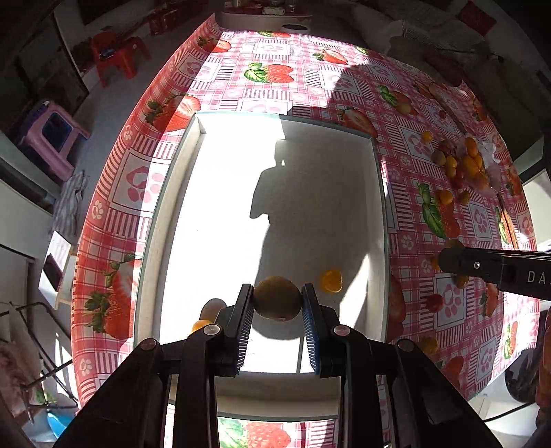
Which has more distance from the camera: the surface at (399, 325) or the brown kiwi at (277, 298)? Between the brown kiwi at (277, 298) and the surface at (399, 325), the more distant from the lens is the surface at (399, 325).
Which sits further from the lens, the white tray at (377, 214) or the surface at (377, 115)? Measured from the camera, the farther of the surface at (377, 115) and the white tray at (377, 214) is the surface at (377, 115).
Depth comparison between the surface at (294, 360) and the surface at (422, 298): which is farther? Between the surface at (294, 360) and the surface at (422, 298), the greater distance from the camera belongs to the surface at (422, 298).
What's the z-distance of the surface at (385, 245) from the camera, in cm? The surface at (385, 245) has a depth from the camera of 17.5cm.
